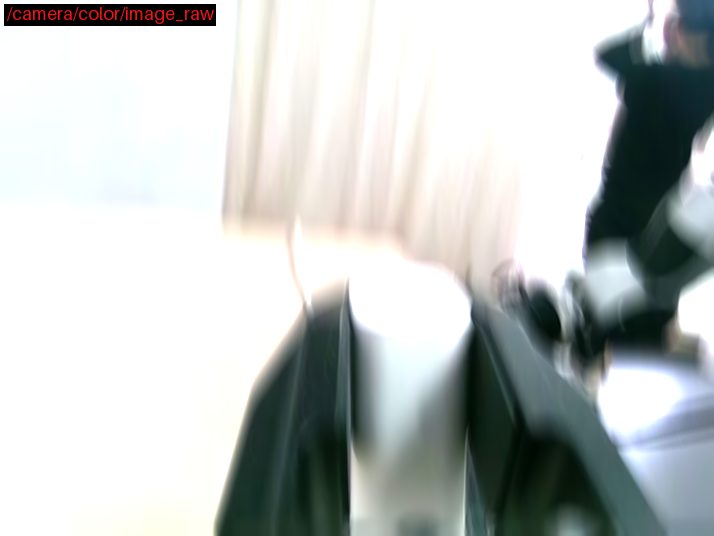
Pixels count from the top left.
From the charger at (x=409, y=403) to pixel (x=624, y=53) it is 147.3 centimeters.
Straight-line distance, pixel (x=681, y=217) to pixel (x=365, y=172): 138.9 centimeters.
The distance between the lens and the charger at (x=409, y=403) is 7.8 centimeters.
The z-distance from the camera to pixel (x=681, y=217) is 31.2 centimeters.
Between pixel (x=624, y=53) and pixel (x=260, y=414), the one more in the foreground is pixel (x=260, y=414).
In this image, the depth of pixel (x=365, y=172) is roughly 164.8 centimeters.
